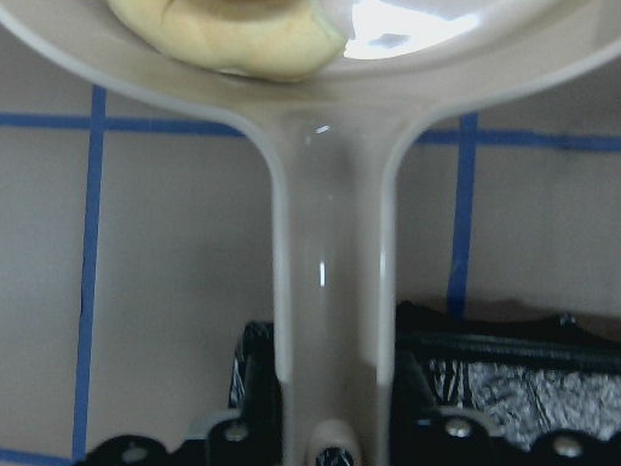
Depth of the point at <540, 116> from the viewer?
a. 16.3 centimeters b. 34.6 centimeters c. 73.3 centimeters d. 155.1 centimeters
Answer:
b. 34.6 centimeters
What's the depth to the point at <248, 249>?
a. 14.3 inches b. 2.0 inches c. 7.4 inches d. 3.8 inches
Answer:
a. 14.3 inches
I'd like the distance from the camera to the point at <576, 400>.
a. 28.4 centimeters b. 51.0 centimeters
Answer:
a. 28.4 centimeters
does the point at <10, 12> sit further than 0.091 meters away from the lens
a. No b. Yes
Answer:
b. Yes
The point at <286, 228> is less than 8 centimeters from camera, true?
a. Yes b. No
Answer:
b. No
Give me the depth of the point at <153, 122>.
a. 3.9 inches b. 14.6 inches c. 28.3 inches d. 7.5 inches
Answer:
b. 14.6 inches
